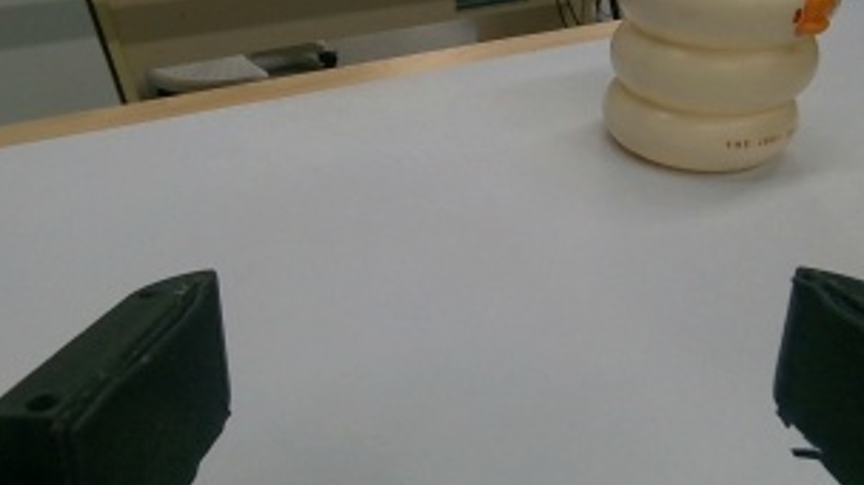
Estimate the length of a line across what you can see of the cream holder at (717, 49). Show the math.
True size ≈ 9.9 cm
Opposite edges: (611, 39), (817, 68)
Size in the image = √((817 - 611)² + (68 - 39)²) = 208 px
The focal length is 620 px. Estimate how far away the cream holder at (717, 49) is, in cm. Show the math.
Depth = focal length · true size / size in the image = 620 · 9.9 / 208 = 29.5 cm
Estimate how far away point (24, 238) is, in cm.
29.6
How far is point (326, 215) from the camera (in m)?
0.30
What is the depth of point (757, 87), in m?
0.29
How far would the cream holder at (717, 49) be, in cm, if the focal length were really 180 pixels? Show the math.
Depth = focal length · true size / size in the image = 180 · 9.9 / 208 = 8.6 cm
